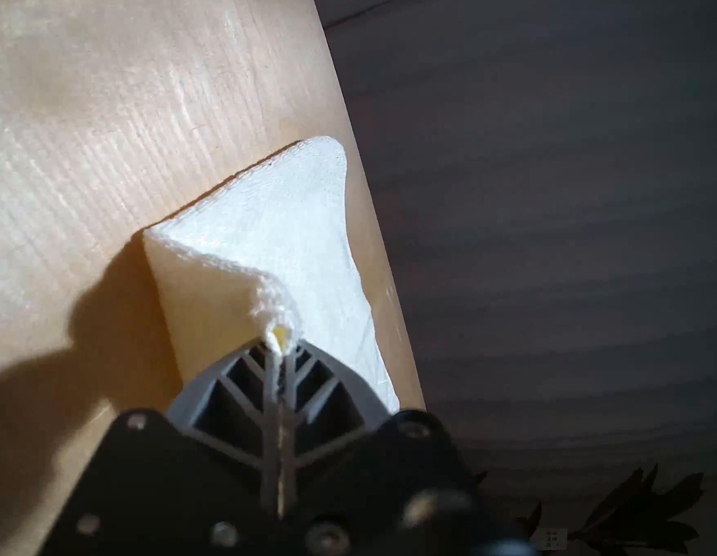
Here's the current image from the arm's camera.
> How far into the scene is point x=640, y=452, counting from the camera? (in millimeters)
1382 mm
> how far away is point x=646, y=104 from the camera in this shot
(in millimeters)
858 mm
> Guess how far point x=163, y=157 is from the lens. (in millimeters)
176 mm
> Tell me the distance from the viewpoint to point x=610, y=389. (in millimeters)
1269 mm
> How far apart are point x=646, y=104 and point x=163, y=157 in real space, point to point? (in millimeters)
1079 mm
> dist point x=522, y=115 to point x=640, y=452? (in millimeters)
1259 mm
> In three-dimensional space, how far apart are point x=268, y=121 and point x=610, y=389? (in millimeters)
1389 mm
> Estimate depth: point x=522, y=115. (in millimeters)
932 mm
